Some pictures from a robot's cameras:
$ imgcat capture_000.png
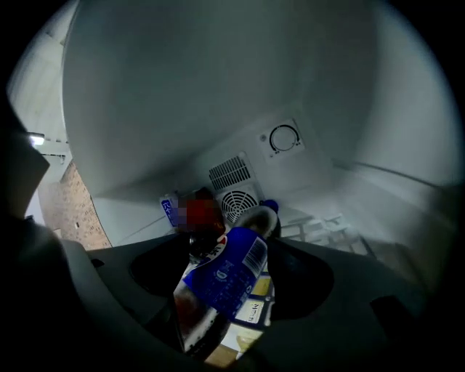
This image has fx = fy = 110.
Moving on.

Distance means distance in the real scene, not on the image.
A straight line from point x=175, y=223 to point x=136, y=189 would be 12 cm long.
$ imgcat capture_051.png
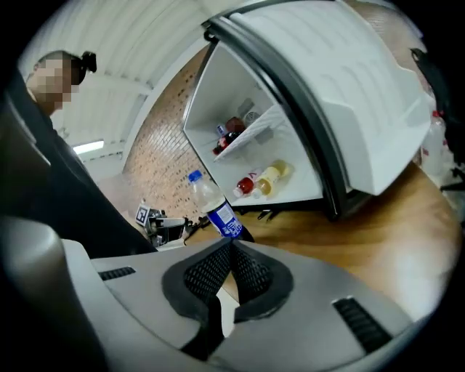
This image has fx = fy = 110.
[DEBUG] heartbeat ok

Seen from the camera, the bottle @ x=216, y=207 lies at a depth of 22 cm.
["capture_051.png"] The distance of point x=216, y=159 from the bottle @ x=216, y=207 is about 30 cm.
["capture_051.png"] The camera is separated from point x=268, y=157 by 48 cm.
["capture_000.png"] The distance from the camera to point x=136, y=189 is 20 cm.
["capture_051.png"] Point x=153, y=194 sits 199 cm from the camera.
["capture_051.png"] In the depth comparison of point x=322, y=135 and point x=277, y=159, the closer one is point x=322, y=135.
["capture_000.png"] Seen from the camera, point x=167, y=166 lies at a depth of 20 cm.
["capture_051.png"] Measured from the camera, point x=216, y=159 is 47 cm away.
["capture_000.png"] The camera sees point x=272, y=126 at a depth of 16 cm.
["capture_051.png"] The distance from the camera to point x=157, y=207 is 210 cm.
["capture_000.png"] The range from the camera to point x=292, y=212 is 18 cm.
